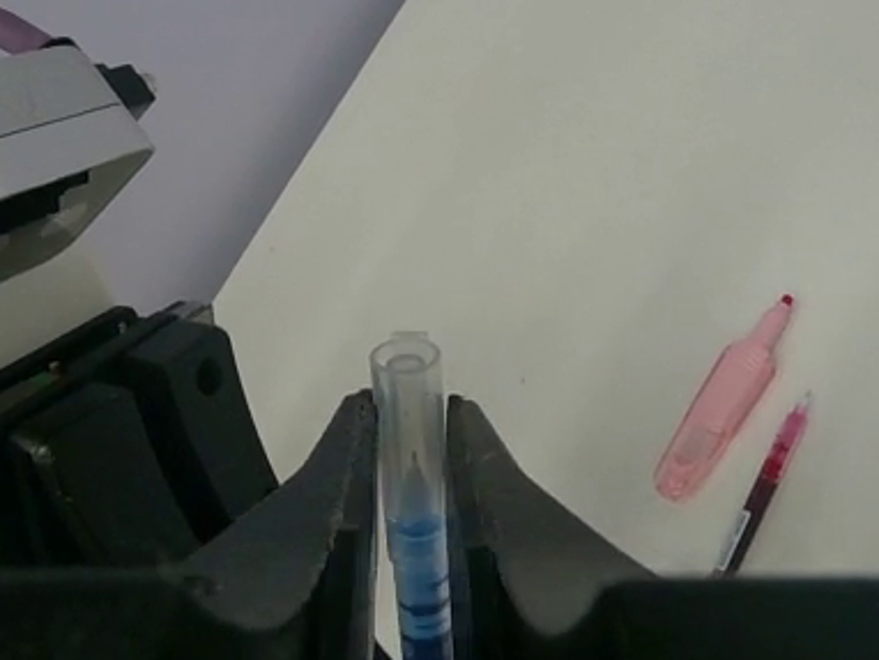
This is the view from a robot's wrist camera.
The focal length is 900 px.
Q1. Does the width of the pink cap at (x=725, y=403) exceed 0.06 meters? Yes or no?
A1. no

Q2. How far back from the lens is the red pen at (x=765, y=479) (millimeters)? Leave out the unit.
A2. 417

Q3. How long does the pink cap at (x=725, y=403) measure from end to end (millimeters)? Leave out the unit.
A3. 120

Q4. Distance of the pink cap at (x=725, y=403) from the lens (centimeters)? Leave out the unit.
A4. 43.9

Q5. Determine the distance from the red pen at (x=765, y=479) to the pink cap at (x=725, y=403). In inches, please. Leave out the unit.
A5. 1.6

